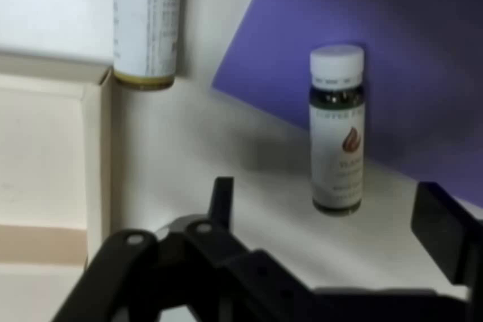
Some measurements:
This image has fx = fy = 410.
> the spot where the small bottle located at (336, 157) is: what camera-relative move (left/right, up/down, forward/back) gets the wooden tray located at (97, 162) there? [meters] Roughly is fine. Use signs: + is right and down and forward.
0.11, 0.00, 0.01
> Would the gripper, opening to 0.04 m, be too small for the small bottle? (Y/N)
N
